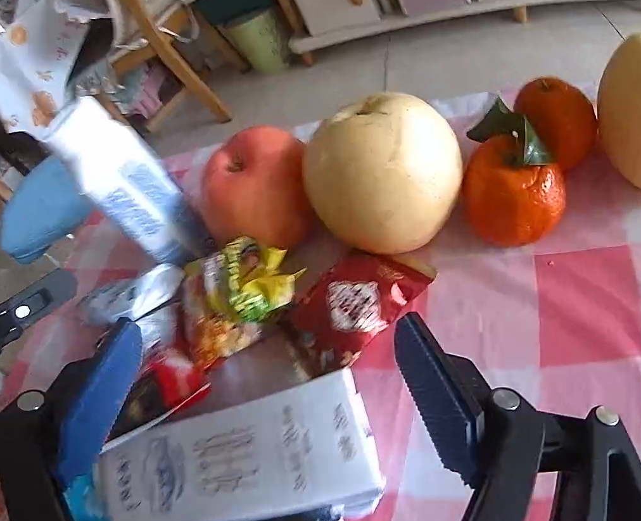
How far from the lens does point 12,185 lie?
1.386 m

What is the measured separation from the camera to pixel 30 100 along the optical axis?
921 mm

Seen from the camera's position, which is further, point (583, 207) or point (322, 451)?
point (583, 207)

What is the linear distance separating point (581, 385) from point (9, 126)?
1392 millimetres

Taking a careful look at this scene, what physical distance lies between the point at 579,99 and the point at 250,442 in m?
0.223

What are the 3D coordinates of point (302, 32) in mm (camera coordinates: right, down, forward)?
(-42, -768, 1154)

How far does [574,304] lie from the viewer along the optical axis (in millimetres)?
152

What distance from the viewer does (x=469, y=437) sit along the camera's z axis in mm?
73

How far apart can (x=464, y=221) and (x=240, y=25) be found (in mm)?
1302

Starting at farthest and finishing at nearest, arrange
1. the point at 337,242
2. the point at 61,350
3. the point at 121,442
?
the point at 61,350, the point at 337,242, the point at 121,442

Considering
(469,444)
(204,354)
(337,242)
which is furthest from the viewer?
(337,242)

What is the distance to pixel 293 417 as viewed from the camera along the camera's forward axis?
0.146m

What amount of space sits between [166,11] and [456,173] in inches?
53.80

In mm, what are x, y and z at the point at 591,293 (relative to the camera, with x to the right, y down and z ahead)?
(129, 19, 150)

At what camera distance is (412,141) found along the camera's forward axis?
15.3 cm

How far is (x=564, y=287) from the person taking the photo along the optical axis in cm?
15.8

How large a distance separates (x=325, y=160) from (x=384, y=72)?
1074mm

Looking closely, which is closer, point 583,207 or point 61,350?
point 583,207

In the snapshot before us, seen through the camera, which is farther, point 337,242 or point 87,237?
point 87,237

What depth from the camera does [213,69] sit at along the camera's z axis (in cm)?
150.0

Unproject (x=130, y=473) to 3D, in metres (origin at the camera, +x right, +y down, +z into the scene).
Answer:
(-0.085, 0.104, 0.148)

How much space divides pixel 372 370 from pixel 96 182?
17.9 cm

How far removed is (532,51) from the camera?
874 mm
